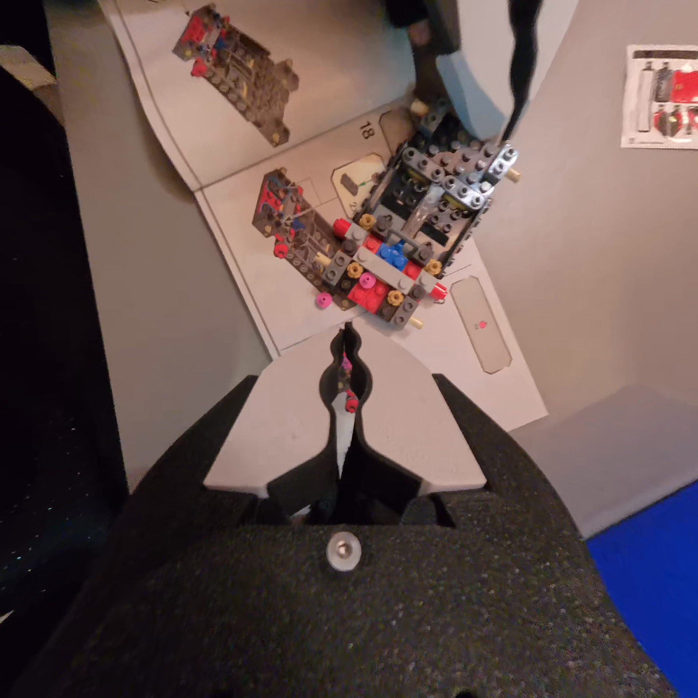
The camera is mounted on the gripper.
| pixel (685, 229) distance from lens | 6.5 in |
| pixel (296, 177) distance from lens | 6.1 in |
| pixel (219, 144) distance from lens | 5.5 in |
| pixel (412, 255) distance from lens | 5.8 in |
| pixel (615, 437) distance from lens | 6.7 in |
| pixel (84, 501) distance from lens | 7.7 in |
